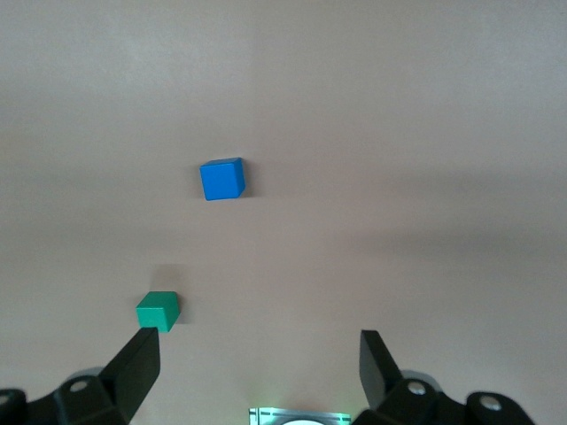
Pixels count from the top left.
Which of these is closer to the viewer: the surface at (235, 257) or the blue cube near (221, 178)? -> blue cube near (221, 178)
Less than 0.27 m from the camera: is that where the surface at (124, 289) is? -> no
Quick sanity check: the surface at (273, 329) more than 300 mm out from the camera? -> yes
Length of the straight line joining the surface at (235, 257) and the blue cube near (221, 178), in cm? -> 15.1
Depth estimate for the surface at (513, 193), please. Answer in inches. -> 19.5
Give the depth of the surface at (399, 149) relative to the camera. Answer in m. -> 0.488
